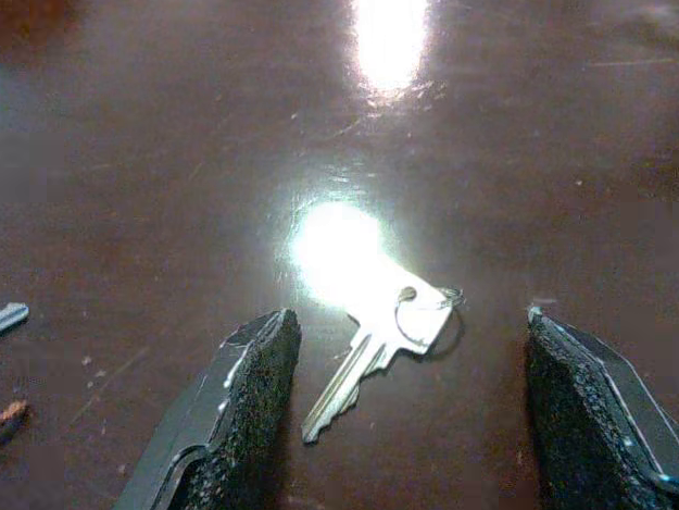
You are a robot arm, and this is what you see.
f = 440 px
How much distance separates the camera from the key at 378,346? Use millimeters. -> around 112 millimeters
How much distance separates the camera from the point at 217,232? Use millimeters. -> around 134 millimeters
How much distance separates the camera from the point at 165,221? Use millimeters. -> around 136 millimeters
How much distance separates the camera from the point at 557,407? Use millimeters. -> around 85 millimeters
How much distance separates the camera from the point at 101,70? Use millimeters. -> around 179 millimeters
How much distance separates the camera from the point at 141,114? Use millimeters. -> around 163 millimeters
